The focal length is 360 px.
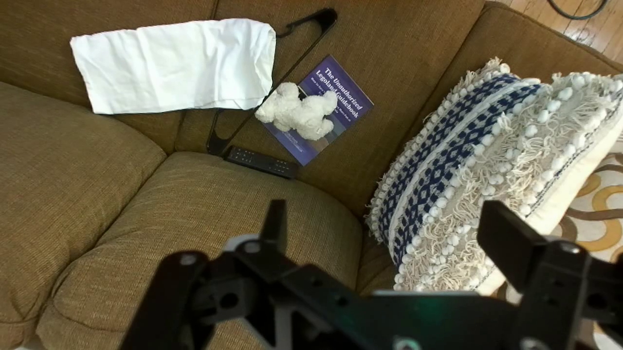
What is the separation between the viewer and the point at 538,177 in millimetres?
473

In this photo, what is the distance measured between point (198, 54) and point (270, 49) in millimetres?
186

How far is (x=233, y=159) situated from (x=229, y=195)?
0.153 m

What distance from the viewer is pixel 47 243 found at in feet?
2.070

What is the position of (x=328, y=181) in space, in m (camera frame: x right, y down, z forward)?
(0.038, 0.014, 0.922)

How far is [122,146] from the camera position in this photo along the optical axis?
0.864m

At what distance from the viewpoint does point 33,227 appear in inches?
24.60

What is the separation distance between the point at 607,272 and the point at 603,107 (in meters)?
0.426

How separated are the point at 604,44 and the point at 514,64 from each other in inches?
27.34

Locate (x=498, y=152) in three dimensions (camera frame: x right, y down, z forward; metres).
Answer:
(0.265, -0.034, 0.515)

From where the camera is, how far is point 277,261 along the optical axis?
0.107 meters

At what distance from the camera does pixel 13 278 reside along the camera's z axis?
0.578m

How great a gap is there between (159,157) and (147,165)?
5.6 cm

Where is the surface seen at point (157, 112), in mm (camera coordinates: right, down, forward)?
(-399, -164, 909)

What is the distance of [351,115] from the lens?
2.787ft

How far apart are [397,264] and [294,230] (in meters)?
0.241

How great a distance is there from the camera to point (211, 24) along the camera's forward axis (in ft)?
2.687

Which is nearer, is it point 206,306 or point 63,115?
point 206,306

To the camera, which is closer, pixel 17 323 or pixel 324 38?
pixel 17 323

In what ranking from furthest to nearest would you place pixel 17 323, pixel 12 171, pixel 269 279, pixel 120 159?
1. pixel 120 159
2. pixel 12 171
3. pixel 17 323
4. pixel 269 279

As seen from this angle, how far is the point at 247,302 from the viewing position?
0.116 m

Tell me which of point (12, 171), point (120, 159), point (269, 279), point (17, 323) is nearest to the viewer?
point (269, 279)
